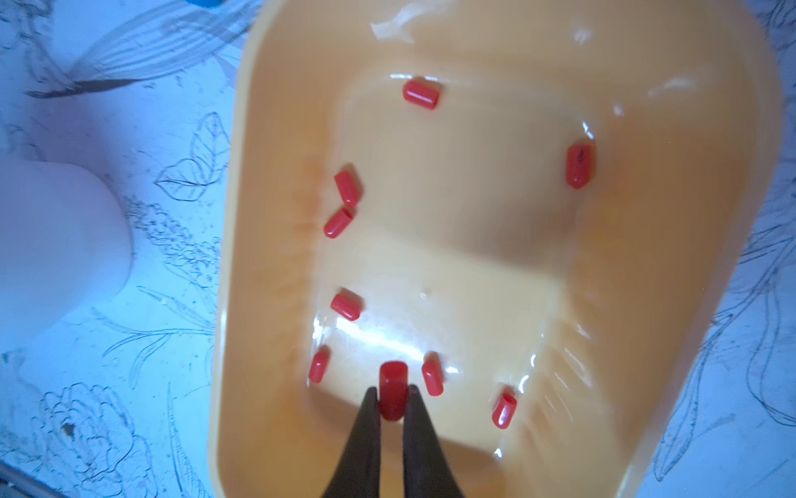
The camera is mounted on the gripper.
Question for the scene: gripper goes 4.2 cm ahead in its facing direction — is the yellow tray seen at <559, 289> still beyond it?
Yes
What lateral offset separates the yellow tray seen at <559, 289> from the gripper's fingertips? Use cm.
Right: 8.9 cm
